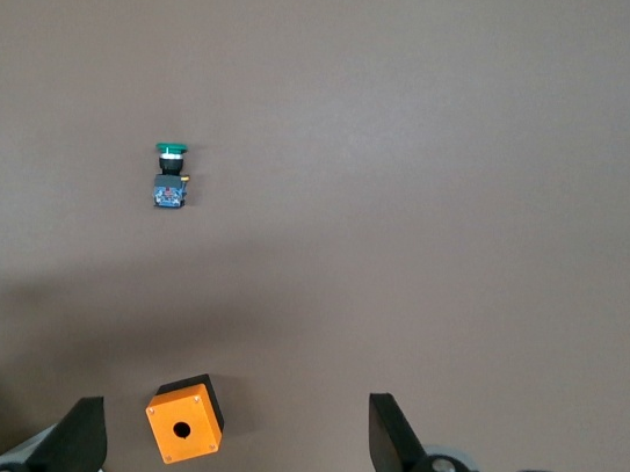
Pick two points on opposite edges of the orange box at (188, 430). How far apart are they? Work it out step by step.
True size ~ 8.7 cm
Edge pixels: (174, 389), (198, 456)
Size in the image = sqrt((198 - 174)**2 + (456 - 389)**2) = 71 px
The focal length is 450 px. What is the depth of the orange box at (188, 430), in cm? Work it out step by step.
Depth = focal length * true size / size in the image = 450 * 8.7 / 71 = 55.1 cm
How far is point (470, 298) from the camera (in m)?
0.58
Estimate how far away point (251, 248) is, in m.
0.58
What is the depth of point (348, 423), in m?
0.61
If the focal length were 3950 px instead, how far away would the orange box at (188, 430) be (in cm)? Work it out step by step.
Depth = focal length * true size / size in the image = 3950 * 8.7 / 71 = 484.0 cm
